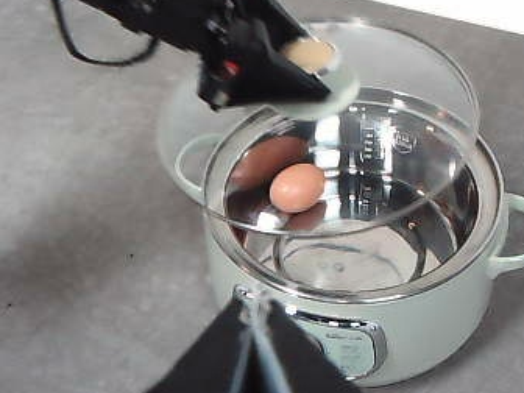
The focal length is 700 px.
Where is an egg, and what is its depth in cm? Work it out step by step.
Location: (295, 187)
Edge pixels: (276, 209), (317, 168)
Size in the image = sqrt((317 - 276)^2 + (209 - 168)^2) = 58 px
Actual size: about 5.3 cm
Distance from the camera = focal length * actual size / size in the image = 700 * 5.3 / 58 = 64.0 cm
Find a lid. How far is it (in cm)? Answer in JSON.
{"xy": [389, 139], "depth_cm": 62.0}
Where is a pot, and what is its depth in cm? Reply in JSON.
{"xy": [435, 304], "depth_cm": 50.0}
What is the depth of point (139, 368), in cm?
60.8
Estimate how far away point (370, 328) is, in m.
0.49
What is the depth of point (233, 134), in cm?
61.3
